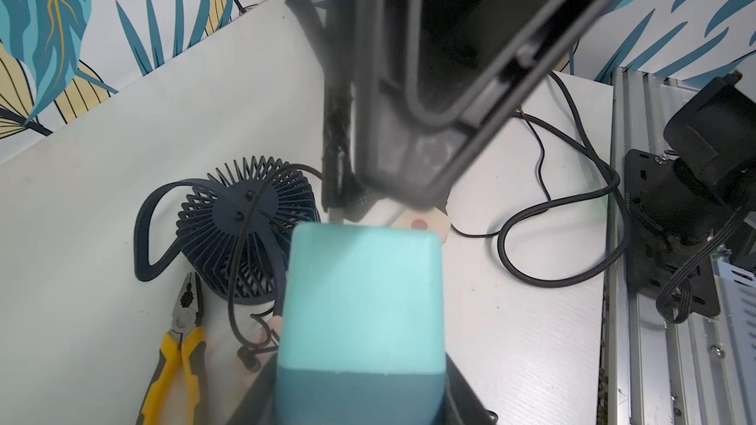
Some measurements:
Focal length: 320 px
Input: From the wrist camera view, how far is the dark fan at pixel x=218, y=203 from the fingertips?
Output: Around 241 millimeters to the dark fan at pixel x=218, y=203.
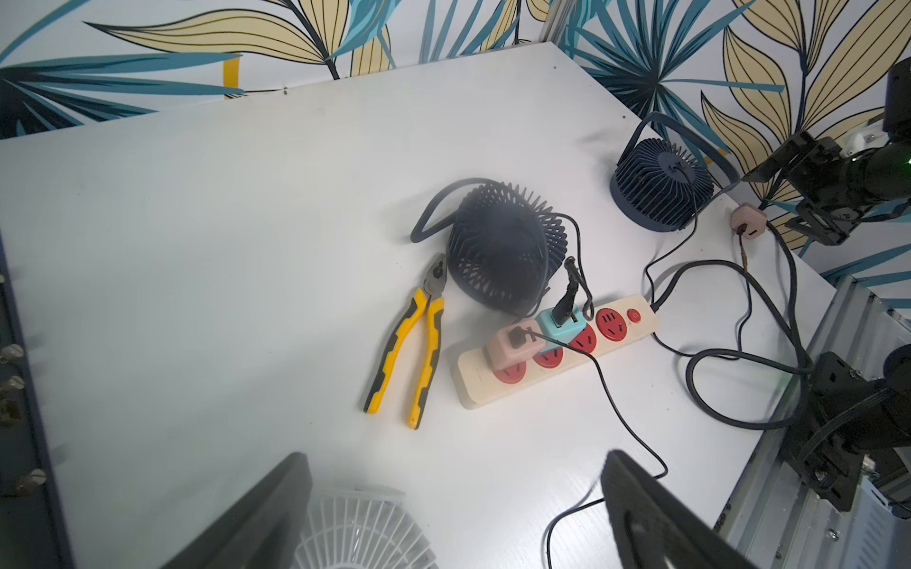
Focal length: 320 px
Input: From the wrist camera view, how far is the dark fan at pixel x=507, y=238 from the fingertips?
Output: Around 265 millimeters to the dark fan at pixel x=507, y=238.
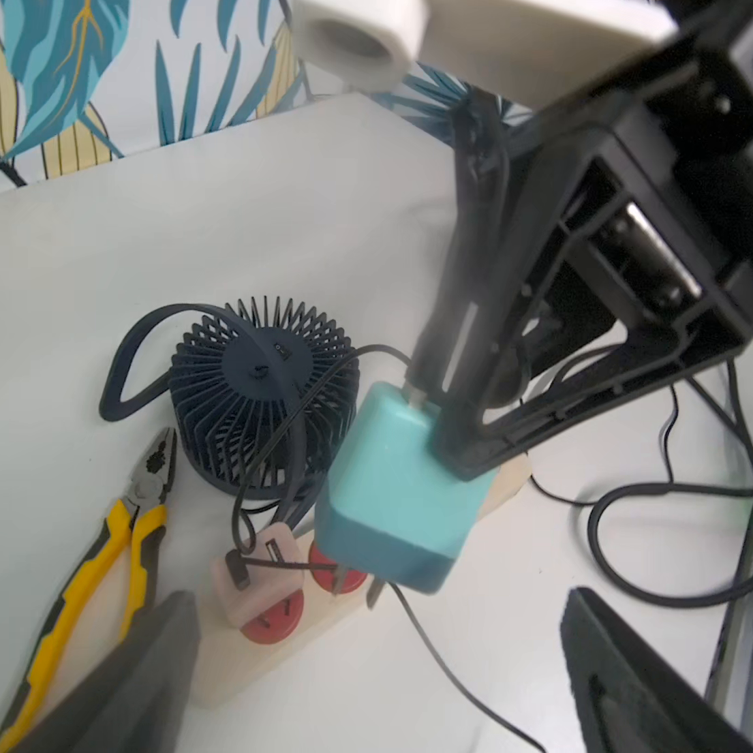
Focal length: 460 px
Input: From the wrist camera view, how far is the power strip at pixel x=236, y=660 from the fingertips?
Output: Around 186 millimeters to the power strip at pixel x=236, y=660.
